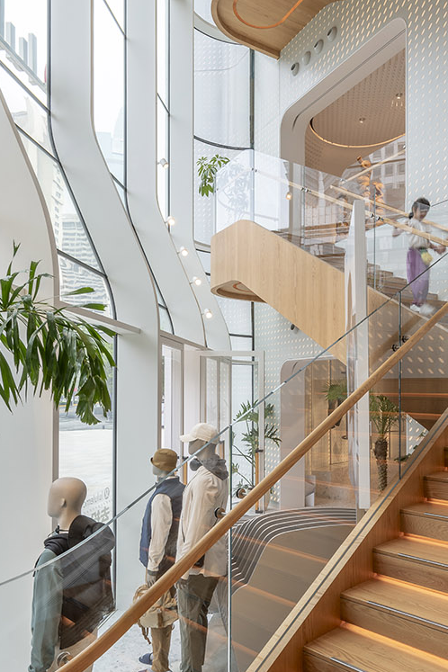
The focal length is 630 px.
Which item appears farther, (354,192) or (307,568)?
(354,192)

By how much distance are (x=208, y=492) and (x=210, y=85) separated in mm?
12814

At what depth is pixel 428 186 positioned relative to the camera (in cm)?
827

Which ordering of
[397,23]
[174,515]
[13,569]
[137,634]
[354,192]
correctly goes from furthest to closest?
[397,23]
[354,192]
[13,569]
[174,515]
[137,634]

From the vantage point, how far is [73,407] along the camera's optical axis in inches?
239

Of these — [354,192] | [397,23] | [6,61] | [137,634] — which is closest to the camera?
[137,634]

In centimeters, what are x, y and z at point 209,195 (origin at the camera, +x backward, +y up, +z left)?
(-1279, 272, 24)

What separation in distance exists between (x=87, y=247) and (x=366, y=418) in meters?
4.40

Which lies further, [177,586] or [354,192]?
[354,192]

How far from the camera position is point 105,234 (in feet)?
22.4

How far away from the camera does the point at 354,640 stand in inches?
100

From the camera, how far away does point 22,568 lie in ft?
14.6

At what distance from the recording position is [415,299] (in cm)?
417

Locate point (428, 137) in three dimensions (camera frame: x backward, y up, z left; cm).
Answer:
(-833, 260, -272)

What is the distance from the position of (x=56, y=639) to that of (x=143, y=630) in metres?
0.29

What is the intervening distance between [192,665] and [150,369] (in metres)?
5.16

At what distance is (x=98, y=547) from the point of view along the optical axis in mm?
2281

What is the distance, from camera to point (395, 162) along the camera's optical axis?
8.93m

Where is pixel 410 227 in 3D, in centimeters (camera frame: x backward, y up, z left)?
(-582, 100, -175)

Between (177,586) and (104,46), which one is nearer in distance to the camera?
(177,586)

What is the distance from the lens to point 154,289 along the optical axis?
7.24 metres

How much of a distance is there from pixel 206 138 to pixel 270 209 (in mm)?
6614

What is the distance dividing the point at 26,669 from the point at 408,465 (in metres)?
2.20
